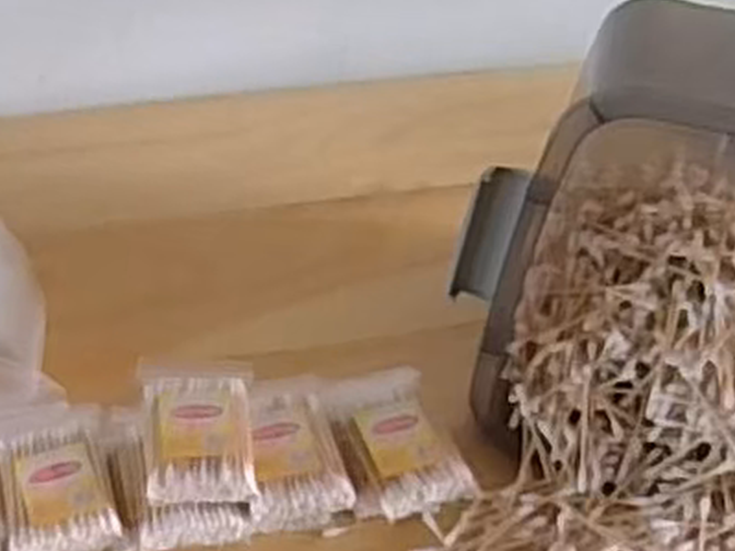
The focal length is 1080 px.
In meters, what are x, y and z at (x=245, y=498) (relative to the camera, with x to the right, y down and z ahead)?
(-0.065, 0.116, 0.573)

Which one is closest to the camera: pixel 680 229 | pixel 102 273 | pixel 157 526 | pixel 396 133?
pixel 157 526

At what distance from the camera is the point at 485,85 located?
0.899 m

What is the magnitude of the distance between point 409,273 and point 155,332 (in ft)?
0.615

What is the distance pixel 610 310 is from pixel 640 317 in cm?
1.8

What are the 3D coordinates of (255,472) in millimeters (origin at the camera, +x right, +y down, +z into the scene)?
(-62, 107, 594)

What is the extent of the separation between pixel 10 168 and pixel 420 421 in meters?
0.375

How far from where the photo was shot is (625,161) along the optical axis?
2.501 feet

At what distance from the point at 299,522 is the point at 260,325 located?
0.178m

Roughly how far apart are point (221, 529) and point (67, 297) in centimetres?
22.3

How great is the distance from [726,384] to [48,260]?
1.444ft

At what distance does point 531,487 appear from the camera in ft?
2.139

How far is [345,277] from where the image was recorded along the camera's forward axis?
78.2cm

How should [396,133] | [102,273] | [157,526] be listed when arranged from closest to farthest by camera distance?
[157,526], [102,273], [396,133]

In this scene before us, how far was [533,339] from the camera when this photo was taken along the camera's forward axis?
677 millimetres

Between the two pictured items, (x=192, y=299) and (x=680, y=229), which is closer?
(x=680, y=229)

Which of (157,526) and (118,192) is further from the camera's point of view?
(118,192)

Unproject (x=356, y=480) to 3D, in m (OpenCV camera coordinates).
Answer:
(-0.008, 0.115, 0.628)

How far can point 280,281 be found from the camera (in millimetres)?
774

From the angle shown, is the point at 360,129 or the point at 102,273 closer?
the point at 102,273

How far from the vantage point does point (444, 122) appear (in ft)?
2.881

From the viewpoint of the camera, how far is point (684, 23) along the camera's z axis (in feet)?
2.251

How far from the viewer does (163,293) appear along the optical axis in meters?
0.748
